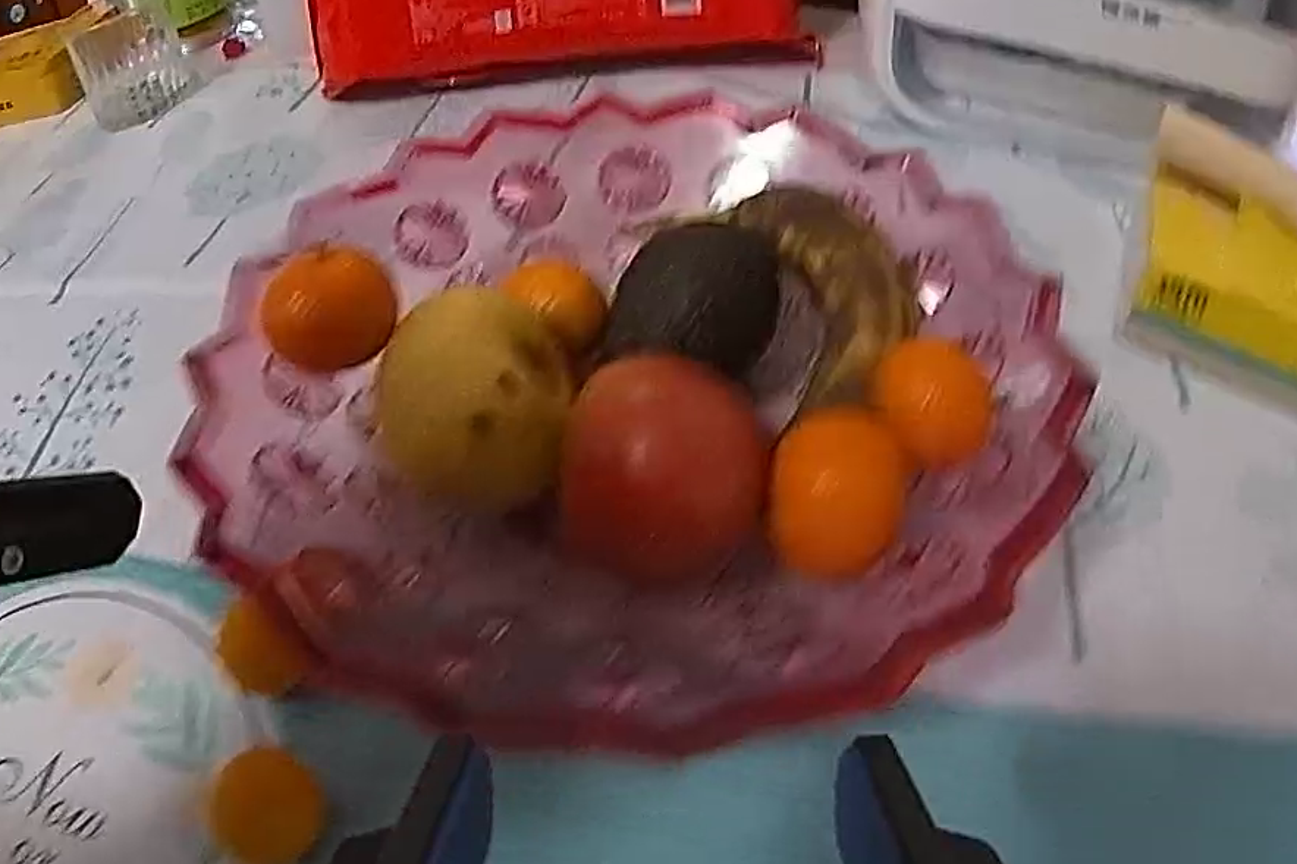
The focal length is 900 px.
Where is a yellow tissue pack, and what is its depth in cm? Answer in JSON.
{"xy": [1233, 283], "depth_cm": 30.1}
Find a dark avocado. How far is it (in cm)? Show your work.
Position in the image: (696, 291)
Edge pixels: (619, 283), (778, 306)
Size in pixels = √((778 − 619)² + (306 − 283)²) = 161 px
Real size ≈ 5.5 cm
Depth = focal length × real size / size in pixels = 900 × 5.5 / 161 = 30.7 cm
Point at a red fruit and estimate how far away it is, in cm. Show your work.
Position in the image: (662, 449)
Edge pixels: (651, 585), (675, 357)
Size in pixels = √((675 − 651)² + (585 − 357)²) = 229 px
Real size ≈ 6.4 cm
Depth = focal length × real size / size in pixels = 900 × 6.4 / 229 = 25.2 cm
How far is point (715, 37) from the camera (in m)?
0.462
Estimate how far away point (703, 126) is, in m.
0.338
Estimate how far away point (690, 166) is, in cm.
34.3
